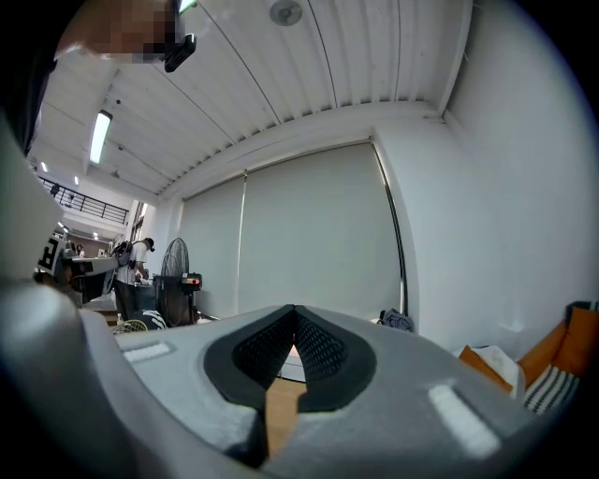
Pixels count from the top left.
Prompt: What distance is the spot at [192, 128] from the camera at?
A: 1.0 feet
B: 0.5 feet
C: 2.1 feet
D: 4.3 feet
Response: D

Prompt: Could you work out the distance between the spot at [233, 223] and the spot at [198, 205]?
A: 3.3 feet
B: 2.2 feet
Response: A

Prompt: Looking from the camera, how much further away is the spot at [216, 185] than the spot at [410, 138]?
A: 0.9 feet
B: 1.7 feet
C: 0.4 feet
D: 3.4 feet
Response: D

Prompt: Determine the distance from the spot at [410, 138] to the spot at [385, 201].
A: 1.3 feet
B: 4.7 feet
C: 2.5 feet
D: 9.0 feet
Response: C

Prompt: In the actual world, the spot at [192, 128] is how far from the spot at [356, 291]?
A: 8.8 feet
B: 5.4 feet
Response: A

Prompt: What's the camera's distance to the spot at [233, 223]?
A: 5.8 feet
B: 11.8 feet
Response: A

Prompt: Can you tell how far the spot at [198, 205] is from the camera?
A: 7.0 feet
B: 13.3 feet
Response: A

